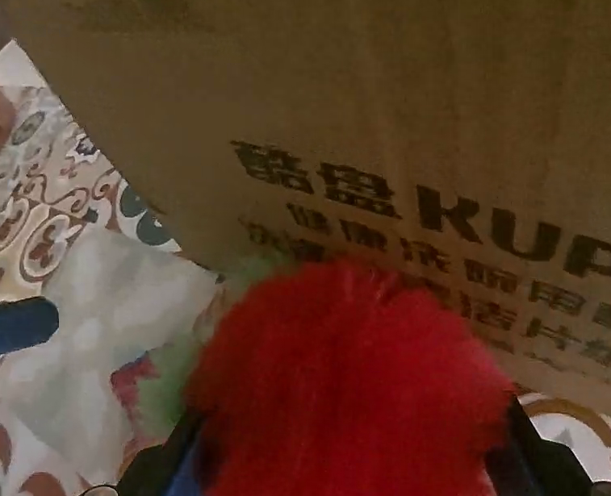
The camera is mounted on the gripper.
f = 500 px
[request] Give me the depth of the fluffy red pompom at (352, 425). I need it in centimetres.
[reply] 8.6 centimeters.
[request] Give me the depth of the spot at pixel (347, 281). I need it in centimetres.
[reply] 10.3 centimeters.
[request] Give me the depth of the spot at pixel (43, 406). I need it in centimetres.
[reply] 18.8 centimeters.
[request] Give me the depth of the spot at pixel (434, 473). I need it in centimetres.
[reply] 8.4 centimeters.
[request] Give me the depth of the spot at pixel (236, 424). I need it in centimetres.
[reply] 9.5 centimeters.
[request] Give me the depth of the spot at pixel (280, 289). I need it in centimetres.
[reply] 10.6 centimeters.
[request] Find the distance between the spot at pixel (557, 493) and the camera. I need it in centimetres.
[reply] 7.0 centimeters.
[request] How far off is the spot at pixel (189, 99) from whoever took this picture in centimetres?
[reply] 8.9 centimeters.
